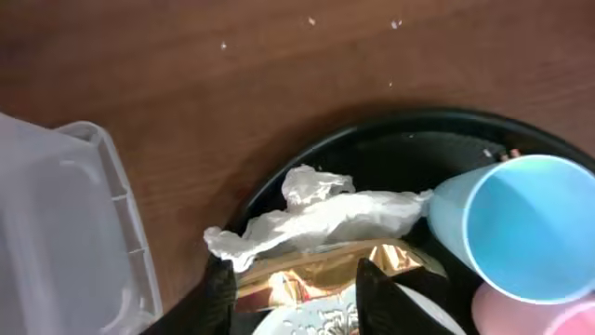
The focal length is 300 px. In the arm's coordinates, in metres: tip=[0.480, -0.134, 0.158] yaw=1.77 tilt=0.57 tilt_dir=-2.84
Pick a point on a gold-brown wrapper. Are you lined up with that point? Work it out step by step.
Gold-brown wrapper: pixel (294, 278)
Going straight down, the gripper lands at: (306, 236)
Gap right in the image ~ -0.007 m
Gap up in the image ~ -0.025 m
Image right, in the arm's axes = (cos(yaw), sin(yaw)) = (cos(1.77), sin(1.77)) = (-0.198, 0.980)
Image up, in the arm's axes = (-sin(yaw), cos(yaw)) = (-0.980, -0.198)
Move = gap right * image right + gap up * image up = -0.007 * (-0.198, 0.980) + (-0.025) * (-0.980, -0.198) = (0.026, -0.002) m
Target = tip + move = (0.480, -0.134) + (0.026, -0.002) = (0.506, -0.136) m
Distance to move = sqrt(0.026**2 + (-0.002)**2) = 0.026 m
Lined up (within 0.02 m)? 0.026 >= 0.02, so no
